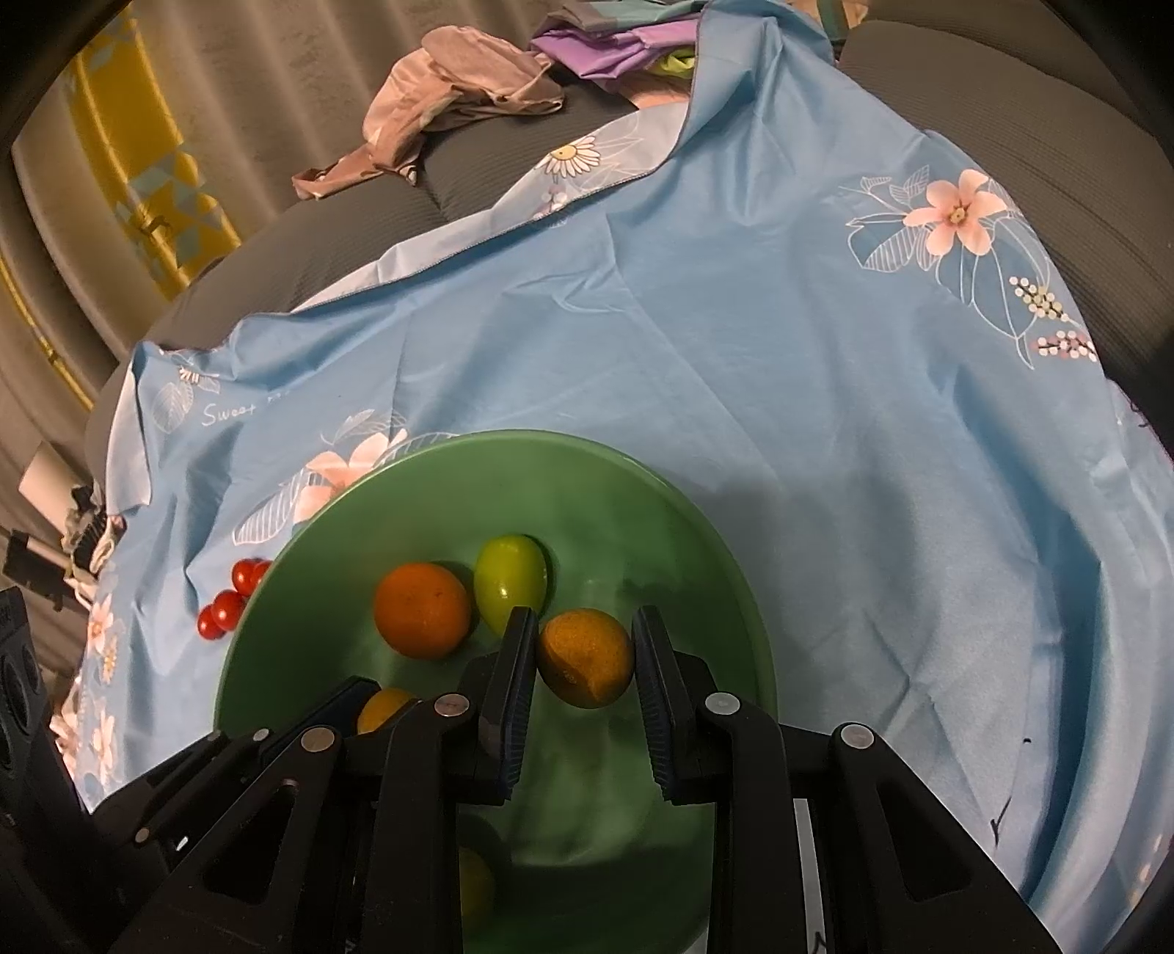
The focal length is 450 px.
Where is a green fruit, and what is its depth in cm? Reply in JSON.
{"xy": [511, 564], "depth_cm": 19.3}
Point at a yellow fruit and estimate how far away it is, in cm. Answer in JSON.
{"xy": [585, 650], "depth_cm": 10.8}
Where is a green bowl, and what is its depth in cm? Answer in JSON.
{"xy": [609, 869], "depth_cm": 12.6}
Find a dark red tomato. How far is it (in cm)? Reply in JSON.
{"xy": [230, 604], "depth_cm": 25.1}
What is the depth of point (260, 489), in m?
0.338
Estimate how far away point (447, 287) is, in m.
0.463
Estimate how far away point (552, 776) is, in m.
0.158
